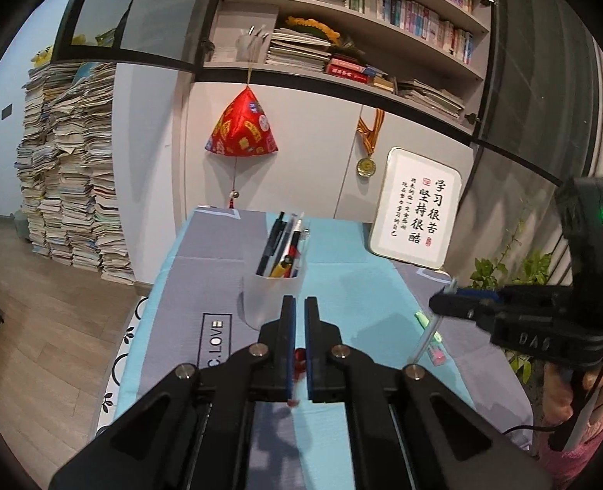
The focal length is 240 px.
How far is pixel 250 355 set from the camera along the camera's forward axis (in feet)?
0.245

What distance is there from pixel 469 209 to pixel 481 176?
16.5cm

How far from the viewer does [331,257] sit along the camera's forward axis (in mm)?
458

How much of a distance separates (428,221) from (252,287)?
413 millimetres

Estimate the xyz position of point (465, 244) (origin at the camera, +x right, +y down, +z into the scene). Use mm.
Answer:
(739, -3, 889)

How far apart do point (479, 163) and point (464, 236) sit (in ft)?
1.113

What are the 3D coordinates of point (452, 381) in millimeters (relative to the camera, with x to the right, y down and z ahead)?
(215, 196, 247)

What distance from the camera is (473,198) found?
83.0 centimetres

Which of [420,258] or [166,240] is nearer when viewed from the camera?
[420,258]

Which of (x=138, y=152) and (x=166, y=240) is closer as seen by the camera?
(x=138, y=152)

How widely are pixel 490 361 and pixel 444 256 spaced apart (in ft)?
0.879

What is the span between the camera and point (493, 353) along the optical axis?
0.291 m

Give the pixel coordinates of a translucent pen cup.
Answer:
(269, 301)

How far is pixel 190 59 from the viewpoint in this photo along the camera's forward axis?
0.466 m

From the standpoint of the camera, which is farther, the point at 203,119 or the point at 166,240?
the point at 166,240

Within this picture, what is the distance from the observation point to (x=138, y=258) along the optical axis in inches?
30.17

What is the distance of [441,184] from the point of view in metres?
0.460

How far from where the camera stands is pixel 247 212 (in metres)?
0.546
